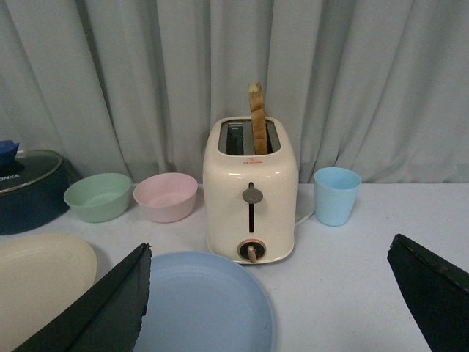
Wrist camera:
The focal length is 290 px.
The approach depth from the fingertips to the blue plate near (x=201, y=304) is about 17 centimetres.
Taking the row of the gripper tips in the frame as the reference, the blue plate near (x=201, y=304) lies below it.
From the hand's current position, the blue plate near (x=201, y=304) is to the left.
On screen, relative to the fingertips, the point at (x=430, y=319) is lower.
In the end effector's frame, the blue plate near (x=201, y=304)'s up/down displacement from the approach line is 26 centimetres down.
